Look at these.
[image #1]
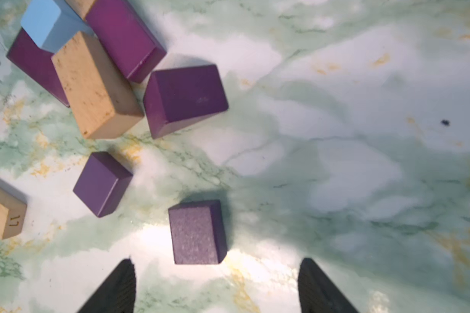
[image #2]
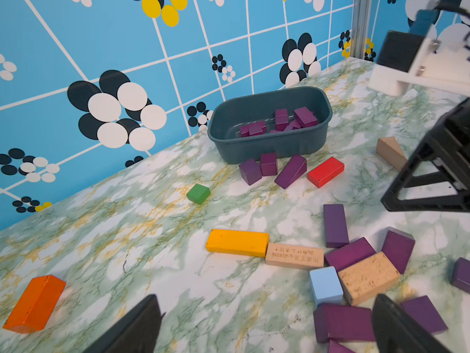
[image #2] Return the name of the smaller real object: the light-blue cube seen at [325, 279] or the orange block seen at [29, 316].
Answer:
the light-blue cube
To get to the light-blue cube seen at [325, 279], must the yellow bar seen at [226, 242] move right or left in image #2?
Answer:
right
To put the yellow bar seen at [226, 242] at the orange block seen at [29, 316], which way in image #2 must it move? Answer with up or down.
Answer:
down
